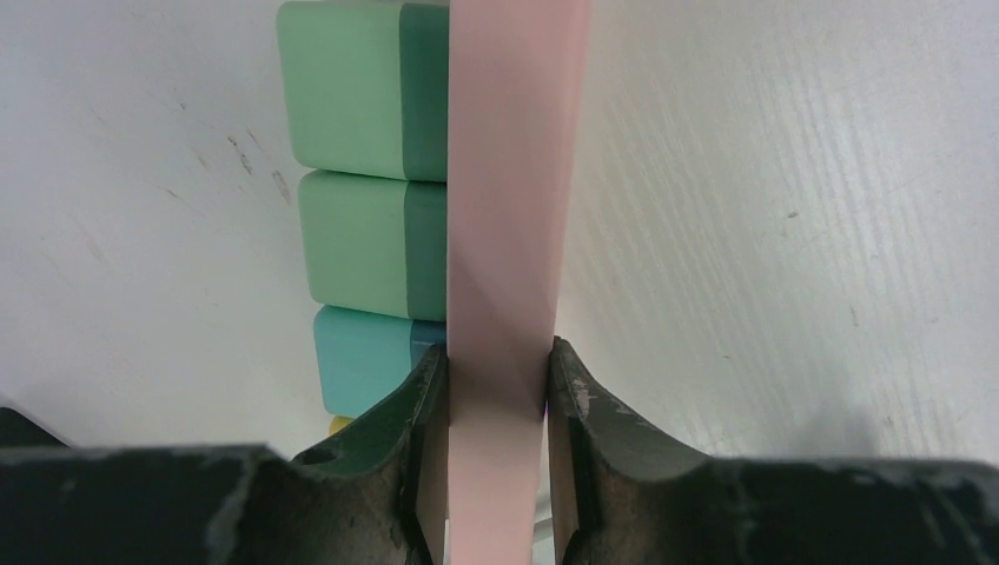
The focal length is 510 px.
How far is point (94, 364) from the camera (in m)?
0.219
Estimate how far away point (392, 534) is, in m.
0.060
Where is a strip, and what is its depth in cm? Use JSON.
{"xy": [518, 38], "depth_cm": 10.2}
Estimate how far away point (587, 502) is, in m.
0.066
